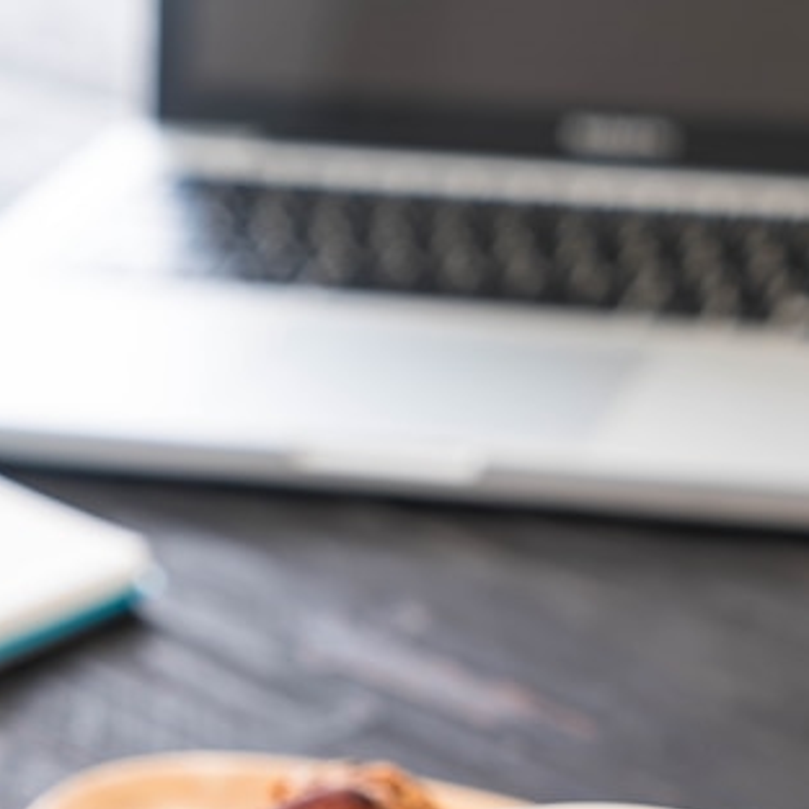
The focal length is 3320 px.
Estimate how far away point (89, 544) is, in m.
0.843
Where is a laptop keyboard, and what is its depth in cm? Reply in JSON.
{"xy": [593, 257], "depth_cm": 100.7}
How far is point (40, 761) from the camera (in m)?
0.779
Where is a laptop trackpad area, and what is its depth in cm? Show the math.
Pixel: (443, 383)
Opposite edges: (259, 373), (621, 386)
Span in pixels = √((621 − 259)² + (386 − 373)²) = 362 px
True span ≈ 10.1 cm
Depth = focal length × true span ÷ span in pixels = 3320 × 10.1 ÷ 362 = 92.6 cm
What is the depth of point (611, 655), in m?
0.839
